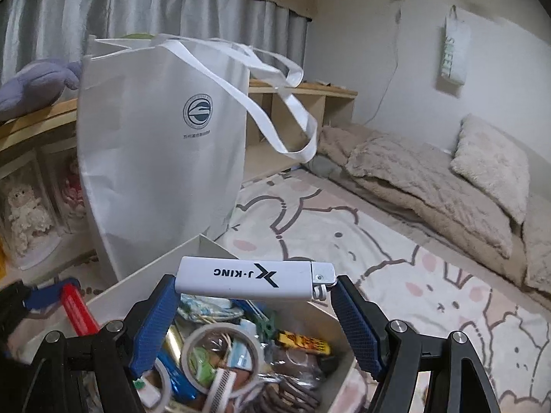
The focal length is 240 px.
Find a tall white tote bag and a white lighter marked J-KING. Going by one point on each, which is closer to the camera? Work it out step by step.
Tall white tote bag: at (162, 152), depth ≈ 25.7 cm
White lighter marked J-KING: at (251, 278), depth ≈ 10.8 cm
Comparison: 10.8 < 25.7
Answer: white lighter marked J-KING
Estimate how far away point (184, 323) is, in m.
0.258
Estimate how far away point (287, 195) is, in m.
0.666
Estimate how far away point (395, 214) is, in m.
0.652
